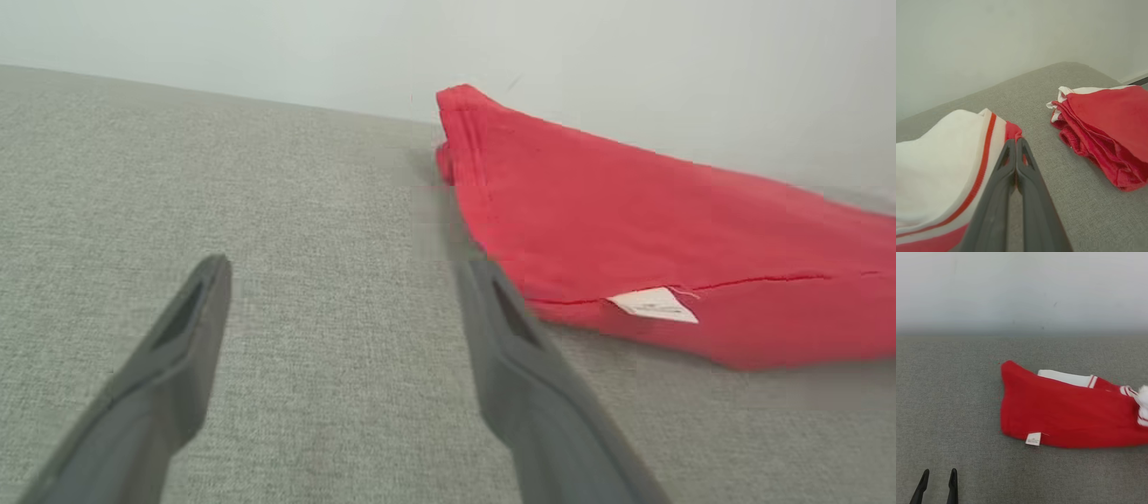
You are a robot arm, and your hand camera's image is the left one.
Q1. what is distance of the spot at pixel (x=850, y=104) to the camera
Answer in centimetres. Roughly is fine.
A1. about 78 cm

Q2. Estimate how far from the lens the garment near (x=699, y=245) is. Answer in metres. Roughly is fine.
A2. about 0.30 m

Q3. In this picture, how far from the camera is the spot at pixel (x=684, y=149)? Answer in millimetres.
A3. about 755 mm

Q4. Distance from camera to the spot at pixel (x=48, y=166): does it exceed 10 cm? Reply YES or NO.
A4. YES

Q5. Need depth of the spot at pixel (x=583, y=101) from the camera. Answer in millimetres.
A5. about 692 mm

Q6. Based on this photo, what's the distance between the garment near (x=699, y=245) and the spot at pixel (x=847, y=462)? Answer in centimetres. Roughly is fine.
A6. about 11 cm

